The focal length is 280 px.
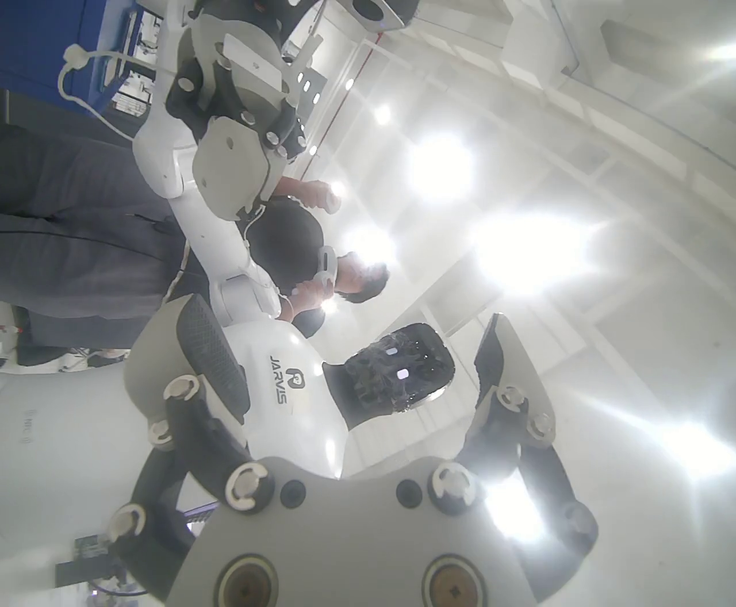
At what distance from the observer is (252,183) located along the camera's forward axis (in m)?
0.15

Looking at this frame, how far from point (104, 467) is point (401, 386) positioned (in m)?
0.45

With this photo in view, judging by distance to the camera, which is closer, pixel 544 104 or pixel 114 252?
pixel 114 252

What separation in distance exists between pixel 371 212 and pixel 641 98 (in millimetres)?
5163

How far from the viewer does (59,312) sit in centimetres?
58.4

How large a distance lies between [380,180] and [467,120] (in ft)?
7.41

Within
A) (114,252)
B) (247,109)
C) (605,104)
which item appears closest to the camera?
(247,109)

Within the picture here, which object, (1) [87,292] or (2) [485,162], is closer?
(1) [87,292]

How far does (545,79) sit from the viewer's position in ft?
12.99

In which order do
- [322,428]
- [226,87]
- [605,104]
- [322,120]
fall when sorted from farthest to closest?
[322,120] → [605,104] → [322,428] → [226,87]

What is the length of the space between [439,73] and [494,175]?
114.89 inches

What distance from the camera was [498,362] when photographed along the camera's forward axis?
0.326ft

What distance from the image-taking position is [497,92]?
5.08m

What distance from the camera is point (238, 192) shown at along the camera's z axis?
0.15m

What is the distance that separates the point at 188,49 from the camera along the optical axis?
151mm

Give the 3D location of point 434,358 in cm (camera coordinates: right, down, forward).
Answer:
(15.9, 11.5, 56.4)

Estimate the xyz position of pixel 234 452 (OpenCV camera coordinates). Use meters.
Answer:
(-0.032, 0.039, 0.070)

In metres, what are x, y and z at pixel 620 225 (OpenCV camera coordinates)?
(3.877, -1.143, 3.829)

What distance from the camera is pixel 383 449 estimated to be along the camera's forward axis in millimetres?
6105

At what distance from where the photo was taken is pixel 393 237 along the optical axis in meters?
6.54

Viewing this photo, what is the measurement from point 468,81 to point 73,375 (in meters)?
7.44

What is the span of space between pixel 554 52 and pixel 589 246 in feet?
9.46

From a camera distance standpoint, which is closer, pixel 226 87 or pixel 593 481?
pixel 226 87
